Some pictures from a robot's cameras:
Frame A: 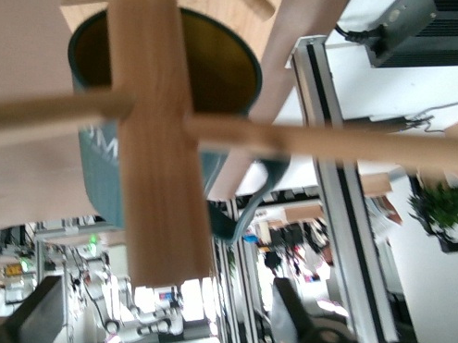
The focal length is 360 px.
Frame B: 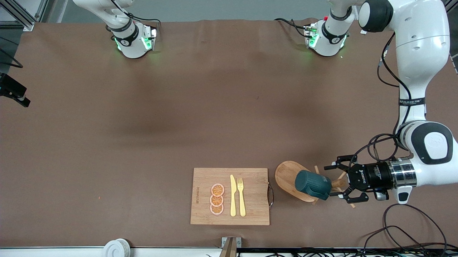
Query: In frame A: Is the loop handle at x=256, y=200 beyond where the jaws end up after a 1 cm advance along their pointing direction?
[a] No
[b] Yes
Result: b
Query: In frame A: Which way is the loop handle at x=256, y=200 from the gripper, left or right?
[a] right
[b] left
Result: a
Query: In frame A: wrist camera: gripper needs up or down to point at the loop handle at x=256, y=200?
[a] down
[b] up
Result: b
